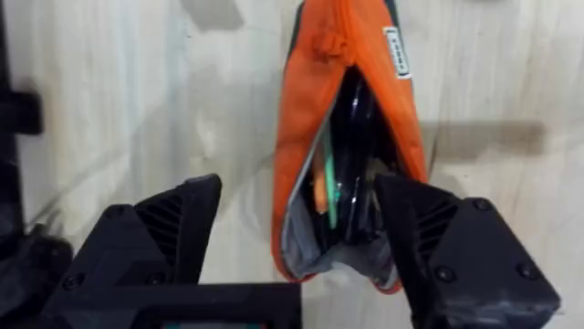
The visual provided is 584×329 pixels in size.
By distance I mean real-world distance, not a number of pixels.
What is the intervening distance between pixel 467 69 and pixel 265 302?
9.63 inches

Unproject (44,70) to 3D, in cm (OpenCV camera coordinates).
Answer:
(-27.1, -9.6, 35.9)

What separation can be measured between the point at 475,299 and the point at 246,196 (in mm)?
245

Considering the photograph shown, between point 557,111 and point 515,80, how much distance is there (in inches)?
1.49

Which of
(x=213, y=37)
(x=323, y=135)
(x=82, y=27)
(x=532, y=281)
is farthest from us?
(x=82, y=27)

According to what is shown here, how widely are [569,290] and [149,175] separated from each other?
1.277 feet

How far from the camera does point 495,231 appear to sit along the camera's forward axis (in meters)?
0.124

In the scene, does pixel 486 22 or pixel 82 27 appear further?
pixel 82 27

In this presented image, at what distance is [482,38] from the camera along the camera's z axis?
0.254 metres

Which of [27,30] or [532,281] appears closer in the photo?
[532,281]

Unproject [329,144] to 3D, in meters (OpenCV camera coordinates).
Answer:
(0.026, -0.012, 0.260)

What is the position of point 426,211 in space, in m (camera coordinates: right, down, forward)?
(0.057, 0.022, 0.145)

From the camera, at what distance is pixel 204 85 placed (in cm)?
31.6

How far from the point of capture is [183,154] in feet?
1.094

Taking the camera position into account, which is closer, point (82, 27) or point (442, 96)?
point (442, 96)

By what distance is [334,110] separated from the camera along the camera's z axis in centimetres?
25.7

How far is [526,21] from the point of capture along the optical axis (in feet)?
0.805

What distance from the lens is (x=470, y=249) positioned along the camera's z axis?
118 millimetres

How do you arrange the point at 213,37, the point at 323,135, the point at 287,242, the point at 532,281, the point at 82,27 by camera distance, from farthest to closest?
the point at 82,27 > the point at 213,37 > the point at 323,135 > the point at 287,242 > the point at 532,281

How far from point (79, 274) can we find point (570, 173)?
1.036 ft

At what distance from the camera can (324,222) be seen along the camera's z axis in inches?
10.58

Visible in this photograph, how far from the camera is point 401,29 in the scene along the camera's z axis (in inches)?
10.50

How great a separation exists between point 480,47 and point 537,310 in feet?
0.709
